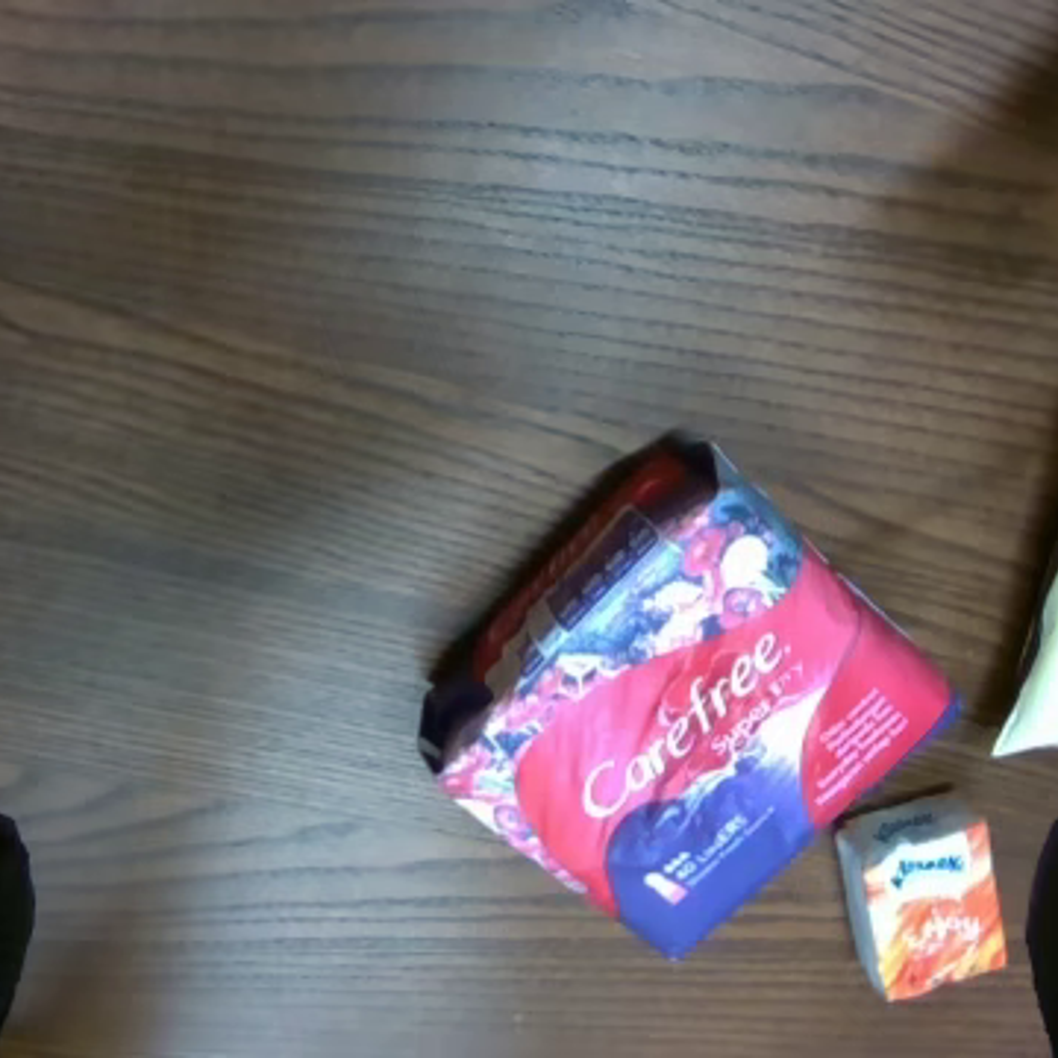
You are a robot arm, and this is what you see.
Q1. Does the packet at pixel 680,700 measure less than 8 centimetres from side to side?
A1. no

